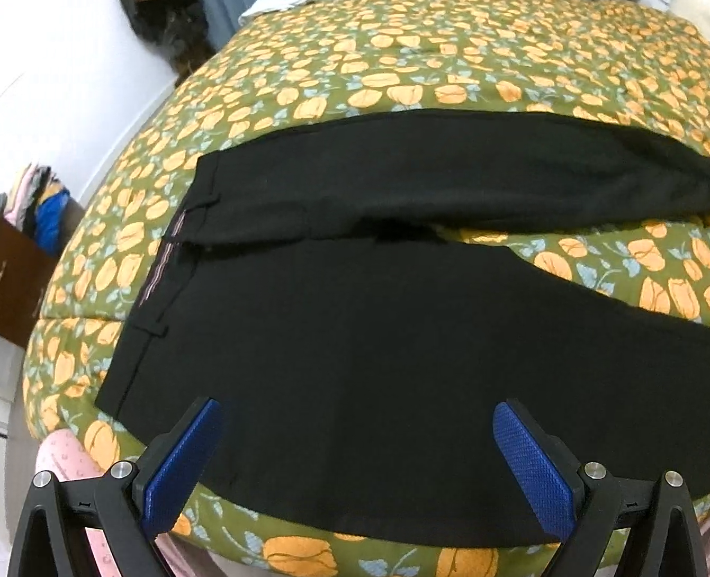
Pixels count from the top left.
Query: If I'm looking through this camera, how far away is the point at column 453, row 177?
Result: 0.287 m.
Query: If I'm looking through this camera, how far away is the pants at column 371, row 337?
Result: 0.227 m.
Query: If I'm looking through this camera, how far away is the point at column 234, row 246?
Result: 0.296 m.
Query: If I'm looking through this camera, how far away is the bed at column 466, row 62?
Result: 0.432 m.
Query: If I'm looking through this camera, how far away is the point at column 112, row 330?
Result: 0.291 m.
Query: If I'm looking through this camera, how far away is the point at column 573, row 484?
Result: 0.055 m.
